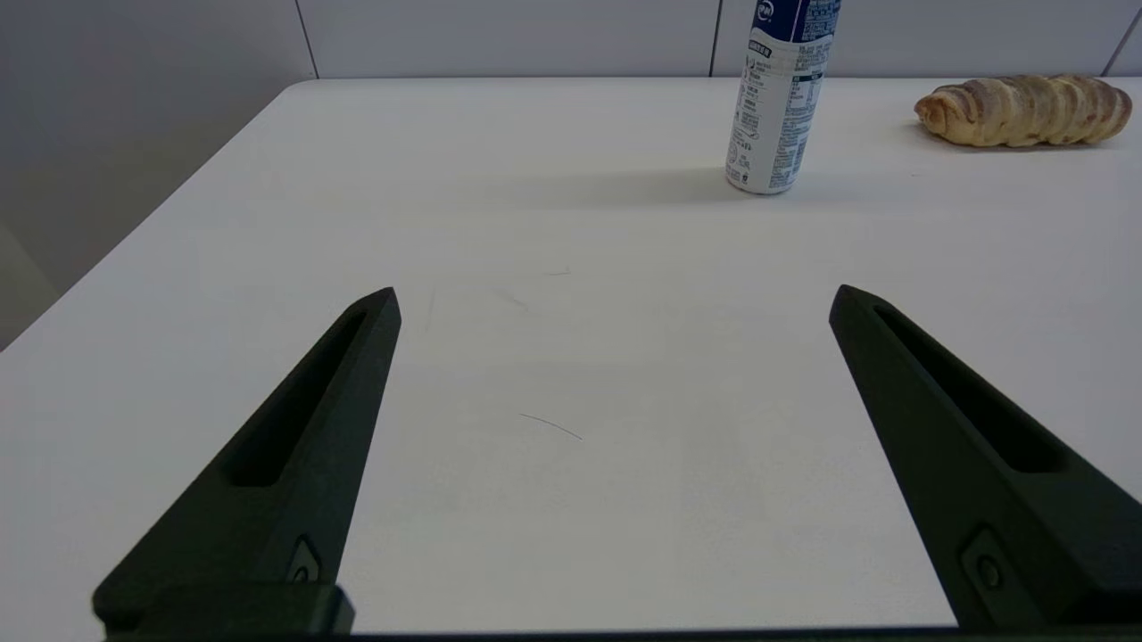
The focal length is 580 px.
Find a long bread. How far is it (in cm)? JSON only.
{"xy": [1024, 110], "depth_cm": 43.5}
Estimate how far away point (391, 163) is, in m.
0.437
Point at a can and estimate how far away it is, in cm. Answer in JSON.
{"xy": [777, 99], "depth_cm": 35.2}
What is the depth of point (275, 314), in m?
0.304
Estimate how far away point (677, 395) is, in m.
0.259
